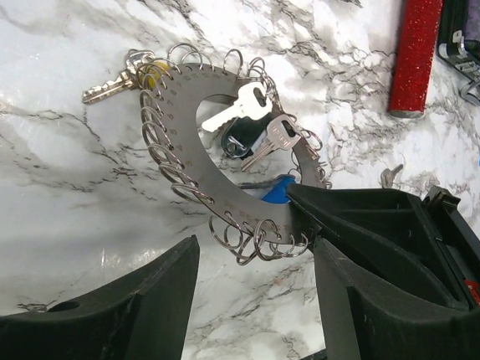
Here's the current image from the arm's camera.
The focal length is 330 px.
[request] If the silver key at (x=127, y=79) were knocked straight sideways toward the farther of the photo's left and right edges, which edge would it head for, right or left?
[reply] right
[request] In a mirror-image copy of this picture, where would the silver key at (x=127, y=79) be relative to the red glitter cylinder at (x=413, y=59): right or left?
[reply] right
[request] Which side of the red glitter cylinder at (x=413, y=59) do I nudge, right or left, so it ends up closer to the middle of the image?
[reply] right
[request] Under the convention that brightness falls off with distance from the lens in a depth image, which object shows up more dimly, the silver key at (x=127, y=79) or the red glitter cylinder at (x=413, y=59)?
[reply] the red glitter cylinder
